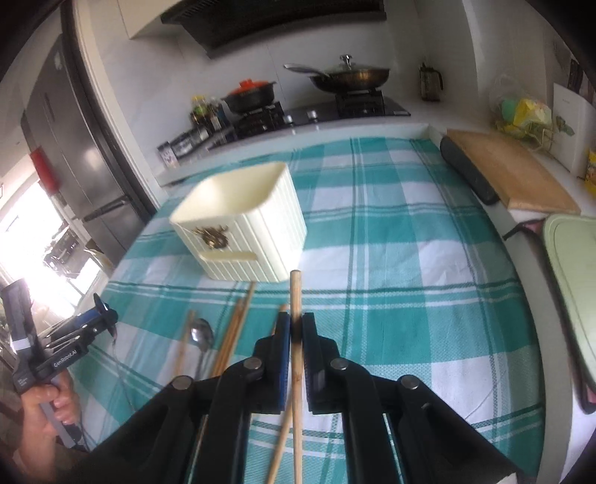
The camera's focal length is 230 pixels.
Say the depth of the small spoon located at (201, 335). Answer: 270 millimetres
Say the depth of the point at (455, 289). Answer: 234 millimetres
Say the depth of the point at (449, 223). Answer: 304 millimetres
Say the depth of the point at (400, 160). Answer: 473 millimetres
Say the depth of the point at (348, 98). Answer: 674 millimetres
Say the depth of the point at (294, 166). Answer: 572 millimetres
